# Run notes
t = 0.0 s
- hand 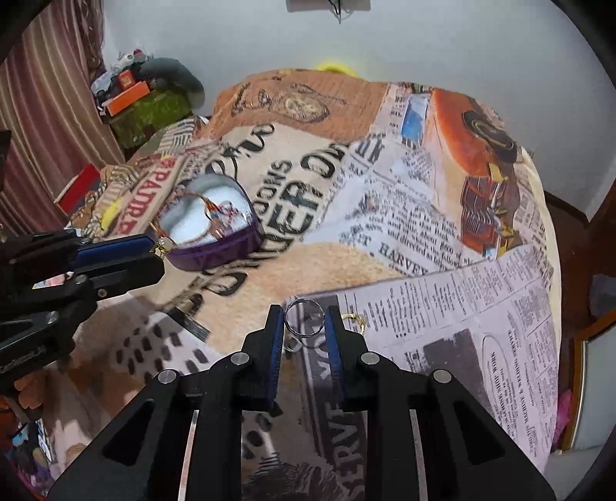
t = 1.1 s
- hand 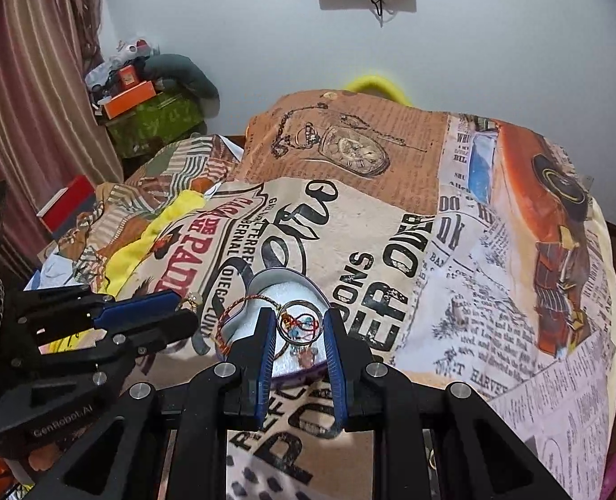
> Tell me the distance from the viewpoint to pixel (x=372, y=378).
2.9 inches
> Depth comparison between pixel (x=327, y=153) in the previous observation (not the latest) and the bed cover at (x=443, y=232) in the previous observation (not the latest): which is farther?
pixel (x=327, y=153) in the previous observation (not the latest)
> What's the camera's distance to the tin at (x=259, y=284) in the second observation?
9.6 inches
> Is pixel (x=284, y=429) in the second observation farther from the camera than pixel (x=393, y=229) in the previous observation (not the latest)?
no
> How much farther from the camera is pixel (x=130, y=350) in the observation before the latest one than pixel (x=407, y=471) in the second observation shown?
3.2 inches
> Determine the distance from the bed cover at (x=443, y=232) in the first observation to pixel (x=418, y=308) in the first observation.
3.5 inches
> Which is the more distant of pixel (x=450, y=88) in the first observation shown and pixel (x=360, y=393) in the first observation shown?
pixel (x=450, y=88) in the first observation shown
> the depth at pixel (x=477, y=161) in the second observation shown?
18.7 inches
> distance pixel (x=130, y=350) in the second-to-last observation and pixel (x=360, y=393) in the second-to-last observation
5.9 inches
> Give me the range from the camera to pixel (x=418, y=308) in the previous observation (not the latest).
6.4 inches
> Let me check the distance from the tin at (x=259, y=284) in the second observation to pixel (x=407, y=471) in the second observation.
8.3 inches
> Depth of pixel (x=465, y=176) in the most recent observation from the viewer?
18.1 inches
